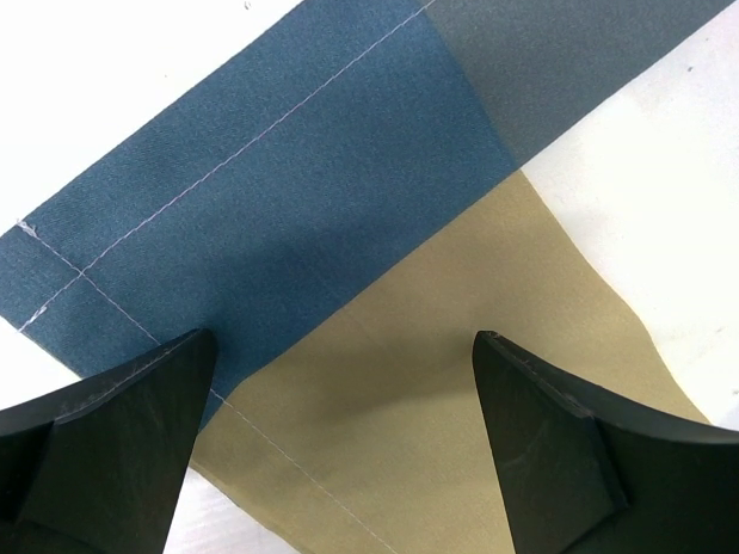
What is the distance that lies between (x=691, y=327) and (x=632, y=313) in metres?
0.026

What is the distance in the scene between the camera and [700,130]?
153 millimetres

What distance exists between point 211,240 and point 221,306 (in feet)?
0.067

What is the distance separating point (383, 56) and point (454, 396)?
111mm

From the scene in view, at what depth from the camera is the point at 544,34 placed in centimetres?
13.9

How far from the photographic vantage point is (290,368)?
150 mm

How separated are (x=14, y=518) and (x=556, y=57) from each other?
0.542ft

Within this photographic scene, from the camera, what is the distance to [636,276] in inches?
6.37

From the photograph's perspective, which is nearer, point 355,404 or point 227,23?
point 227,23

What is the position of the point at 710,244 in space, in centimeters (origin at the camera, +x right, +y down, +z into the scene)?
(11.9, -1.1, 16.3)

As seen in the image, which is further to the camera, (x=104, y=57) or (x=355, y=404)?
(x=355, y=404)

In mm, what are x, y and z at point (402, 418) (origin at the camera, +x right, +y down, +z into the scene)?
(11, 49, 160)

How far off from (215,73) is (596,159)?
0.118m

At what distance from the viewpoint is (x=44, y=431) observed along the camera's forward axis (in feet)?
0.229

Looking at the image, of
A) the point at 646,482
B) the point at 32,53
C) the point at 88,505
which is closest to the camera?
the point at 646,482

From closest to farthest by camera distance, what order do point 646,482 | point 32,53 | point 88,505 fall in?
point 646,482
point 88,505
point 32,53

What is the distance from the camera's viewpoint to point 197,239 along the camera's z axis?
137 millimetres

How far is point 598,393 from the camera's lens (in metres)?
0.093

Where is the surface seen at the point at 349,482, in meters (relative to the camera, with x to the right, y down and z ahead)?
(-0.007, 0.073, 0.163)

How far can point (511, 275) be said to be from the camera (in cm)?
15.5

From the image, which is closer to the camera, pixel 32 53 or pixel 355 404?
pixel 32 53

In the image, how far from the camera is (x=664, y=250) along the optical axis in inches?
6.34

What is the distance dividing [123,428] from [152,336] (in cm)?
5.3
